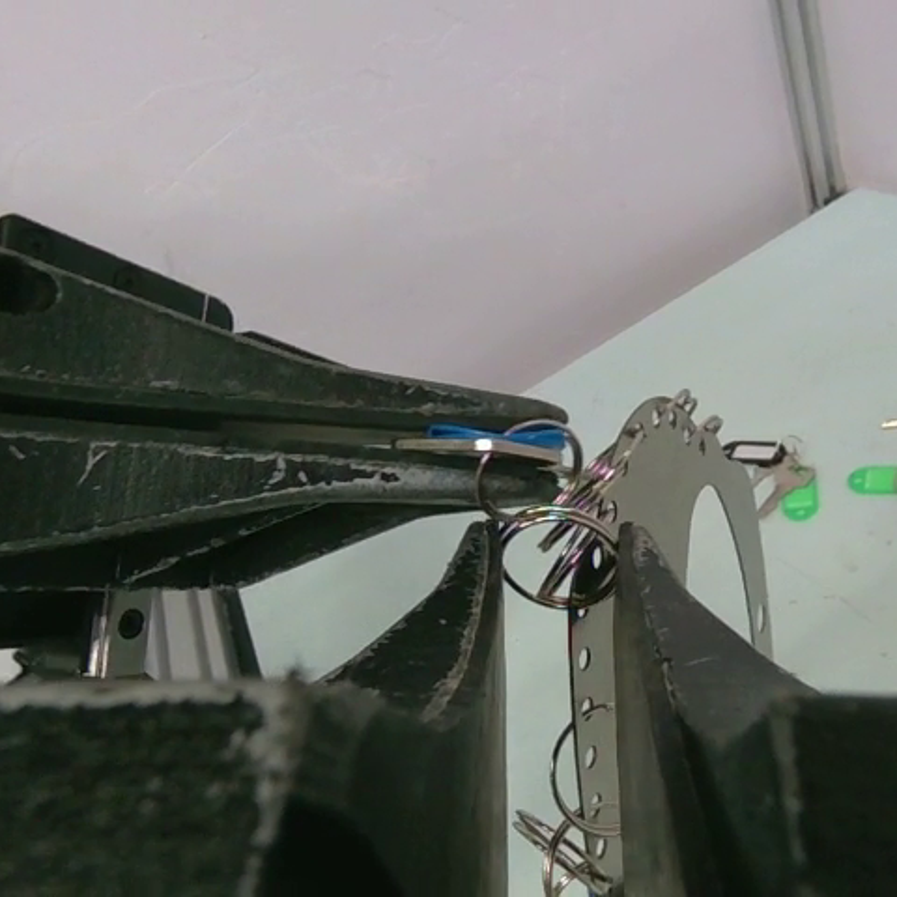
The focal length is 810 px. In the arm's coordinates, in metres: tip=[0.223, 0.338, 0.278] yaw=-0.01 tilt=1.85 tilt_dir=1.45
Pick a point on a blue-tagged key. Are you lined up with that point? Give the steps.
Blue-tagged key: at (492, 440)
Where the gripper would land, going straight down: (568, 544)
Error right in the image ≈ -0.002 m
Error up in the image ≈ -0.006 m, ignoring height (the point only appears above the landing spot because of the viewpoint)
Image right, in the arm's axes = (cos(yaw), sin(yaw)) = (cos(-0.01), sin(-0.01)) = (1.000, -0.010)
Image up, in the arm's axes = (-sin(yaw), cos(yaw)) = (0.010, 1.000)
Move = error right * image right + error up * image up = -0.002 * (1.000, -0.010) + (-0.006) * (0.010, 1.000) = (-0.002, -0.006) m
Goal = tip + move = (0.223, 0.338) + (-0.002, -0.006) = (0.221, 0.332) m
Length of the move = sqrt((-0.002)^2 + (-0.006)^2) = 0.006 m
Lined up (within 0.02 m)? 0.006 < 0.02, so yes
